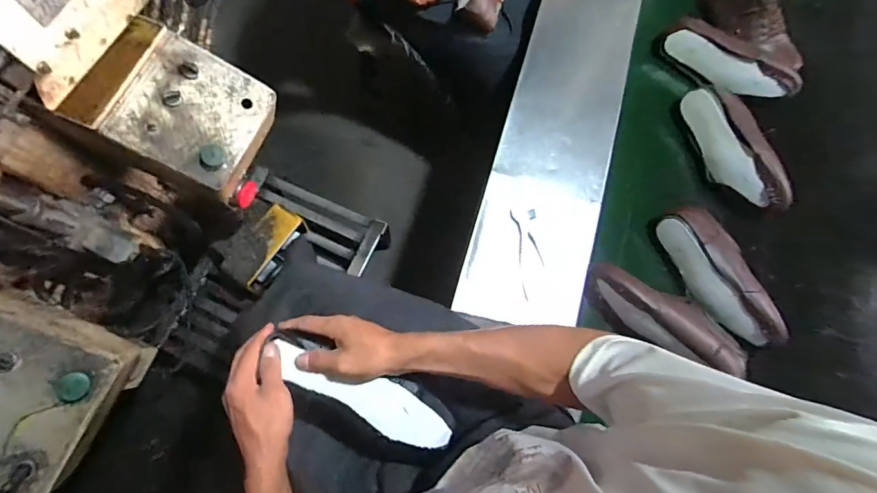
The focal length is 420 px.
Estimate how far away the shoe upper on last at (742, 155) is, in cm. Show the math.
Edges: (695, 88), (769, 208)
Real size ~ 28.1 cm
Apparent size = sqrt((769 - 695)**2 + (208 - 88)**2) = 141 px
Distance = focal length * real size / apparent size = 420 * 28.1 / 141 = 83.7 cm
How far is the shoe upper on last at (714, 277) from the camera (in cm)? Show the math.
Edges: (678, 210), (764, 346)
Real size ~ 29.6 cm
Apparent size = sqrt((764 - 678)**2 + (346 - 210)**2) = 161 px
Distance = focal length * real size / apparent size = 420 * 29.6 / 161 = 77.2 cm
